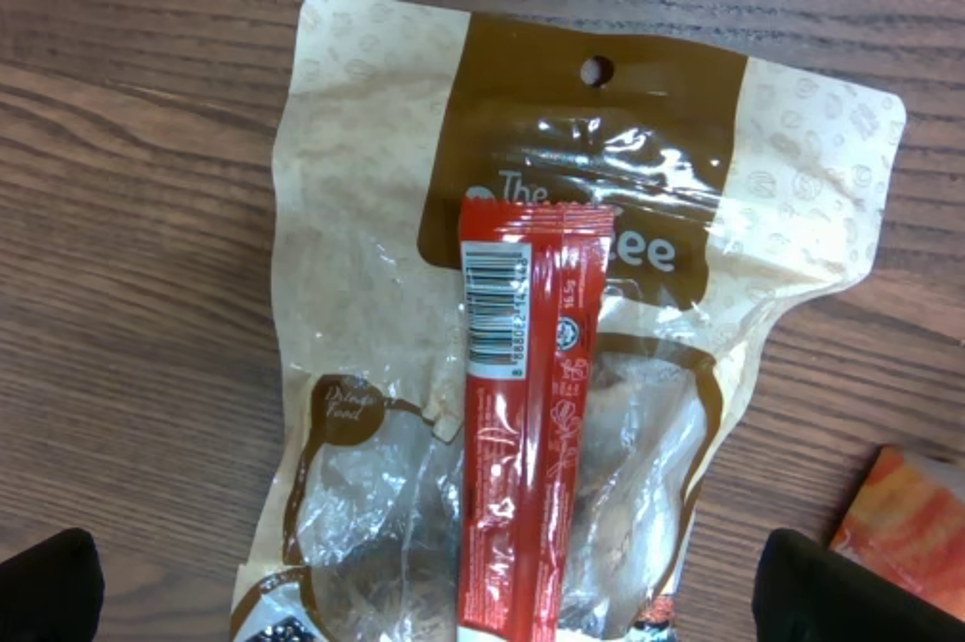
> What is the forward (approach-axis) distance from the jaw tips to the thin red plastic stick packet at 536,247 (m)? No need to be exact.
Around 0.06 metres.
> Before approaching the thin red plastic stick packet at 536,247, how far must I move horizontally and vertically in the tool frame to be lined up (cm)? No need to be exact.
Right: 3 centimetres, then up: 3 centimetres.
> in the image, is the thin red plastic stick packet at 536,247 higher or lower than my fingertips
Higher.
